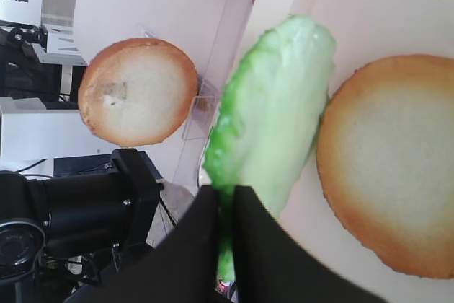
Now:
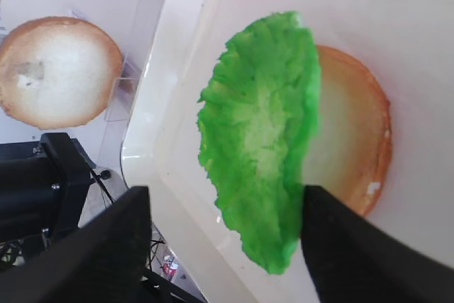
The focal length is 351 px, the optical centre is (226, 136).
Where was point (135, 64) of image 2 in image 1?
[210, 82]
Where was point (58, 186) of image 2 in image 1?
[129, 202]
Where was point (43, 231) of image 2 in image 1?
[114, 246]
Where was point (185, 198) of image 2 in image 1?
hidden
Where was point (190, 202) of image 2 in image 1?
hidden
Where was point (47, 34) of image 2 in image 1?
[132, 55]
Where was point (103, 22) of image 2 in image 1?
[177, 42]
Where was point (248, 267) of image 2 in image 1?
hidden
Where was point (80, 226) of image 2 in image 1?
[148, 241]
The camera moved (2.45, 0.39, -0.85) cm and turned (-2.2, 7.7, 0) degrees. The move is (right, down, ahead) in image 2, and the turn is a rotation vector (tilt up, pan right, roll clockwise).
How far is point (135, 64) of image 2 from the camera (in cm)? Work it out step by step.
Same point in image 1: (210, 82)
Lens distortion: small
With the camera's turn undone = (210, 82) rotated by (2.2, -7.7, 0) degrees = (162, 67)
Disparity in x = 162 - 135 = 27 px
Pixels from centre = 162 - 226 = -64 px
Depth = (focal length · move right - pixels from centre · move ahead) / disparity = (351 · 2.45 - (-64) · (-0.85)) / 27 = (859.95 - 54.4) / 27 = 805.55 / 27 = 29.8 cm
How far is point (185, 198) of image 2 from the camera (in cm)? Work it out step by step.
Same point in image 1: hidden, so can't triangulate
Depth by eye ≈ 27.2 cm
